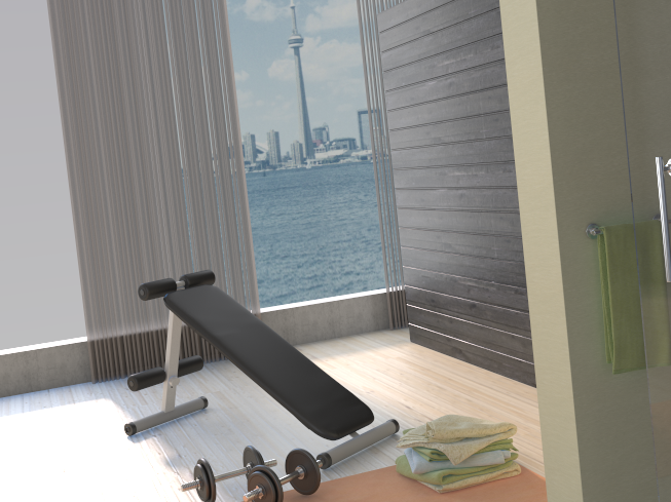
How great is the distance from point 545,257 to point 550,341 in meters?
0.25

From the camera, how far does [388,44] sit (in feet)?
18.6

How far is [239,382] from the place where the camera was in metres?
5.40

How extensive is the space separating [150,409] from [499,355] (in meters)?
1.90

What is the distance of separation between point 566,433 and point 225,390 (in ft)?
9.40

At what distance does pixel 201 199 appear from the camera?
5974 millimetres

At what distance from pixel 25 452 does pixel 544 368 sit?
9.11 feet

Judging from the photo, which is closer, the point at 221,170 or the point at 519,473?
the point at 519,473

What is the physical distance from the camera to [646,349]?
2329 millimetres

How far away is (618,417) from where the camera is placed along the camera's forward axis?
2695 millimetres

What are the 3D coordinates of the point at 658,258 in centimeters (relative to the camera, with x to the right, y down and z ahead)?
(80, 2, 223)

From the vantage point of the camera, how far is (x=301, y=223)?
36052mm

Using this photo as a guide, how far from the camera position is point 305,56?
3524cm

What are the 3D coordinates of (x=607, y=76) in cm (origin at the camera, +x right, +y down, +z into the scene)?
(80, -51, 262)

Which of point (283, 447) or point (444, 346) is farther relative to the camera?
point (444, 346)

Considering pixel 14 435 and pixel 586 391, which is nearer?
pixel 586 391

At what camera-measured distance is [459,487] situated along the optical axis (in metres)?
3.31

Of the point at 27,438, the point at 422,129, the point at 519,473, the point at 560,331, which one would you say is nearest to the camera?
the point at 560,331

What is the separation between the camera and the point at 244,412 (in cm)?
474

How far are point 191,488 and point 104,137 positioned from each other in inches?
115

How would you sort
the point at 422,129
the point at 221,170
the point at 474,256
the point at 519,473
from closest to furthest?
the point at 519,473
the point at 474,256
the point at 422,129
the point at 221,170

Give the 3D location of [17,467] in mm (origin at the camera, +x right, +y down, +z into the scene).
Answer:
(-1435, 977, 4232)

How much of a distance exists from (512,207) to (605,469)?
6.67 feet
